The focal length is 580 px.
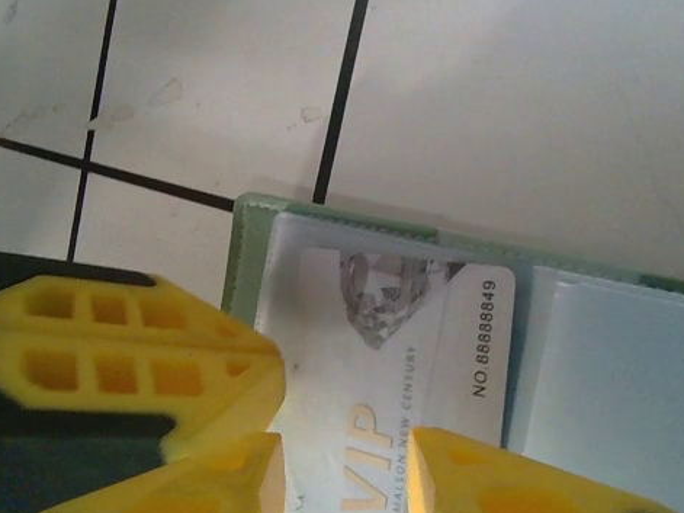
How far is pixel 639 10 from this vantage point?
11.7 centimetres

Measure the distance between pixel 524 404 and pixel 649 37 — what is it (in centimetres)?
7.9

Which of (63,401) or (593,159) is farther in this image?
(593,159)

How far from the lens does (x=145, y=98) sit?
0.614ft

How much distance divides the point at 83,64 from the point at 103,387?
14.0cm

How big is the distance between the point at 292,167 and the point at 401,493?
0.287 ft

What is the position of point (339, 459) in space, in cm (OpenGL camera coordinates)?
(-0.1, -5.0, -14.1)

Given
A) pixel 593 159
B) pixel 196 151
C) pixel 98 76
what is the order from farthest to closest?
pixel 98 76, pixel 196 151, pixel 593 159

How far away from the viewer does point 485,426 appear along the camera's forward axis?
0.401 feet

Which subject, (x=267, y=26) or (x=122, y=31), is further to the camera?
(x=122, y=31)

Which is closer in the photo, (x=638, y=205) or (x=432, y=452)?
(x=432, y=452)

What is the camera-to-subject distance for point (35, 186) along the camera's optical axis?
0.218 meters

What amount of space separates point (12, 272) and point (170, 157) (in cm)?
7.0

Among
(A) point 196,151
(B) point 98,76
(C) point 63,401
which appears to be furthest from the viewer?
(B) point 98,76

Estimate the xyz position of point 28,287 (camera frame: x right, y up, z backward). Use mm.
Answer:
(-68, -7, -122)

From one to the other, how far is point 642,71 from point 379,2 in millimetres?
65

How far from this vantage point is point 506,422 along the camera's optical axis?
12.0 cm

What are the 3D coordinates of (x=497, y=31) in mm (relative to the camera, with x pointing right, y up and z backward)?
(36, 52, -131)

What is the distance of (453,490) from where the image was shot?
7.0 cm

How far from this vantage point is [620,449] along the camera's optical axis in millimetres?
108

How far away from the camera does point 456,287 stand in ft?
0.417

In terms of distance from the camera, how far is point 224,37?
170mm

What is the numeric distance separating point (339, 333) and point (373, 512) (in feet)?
0.141
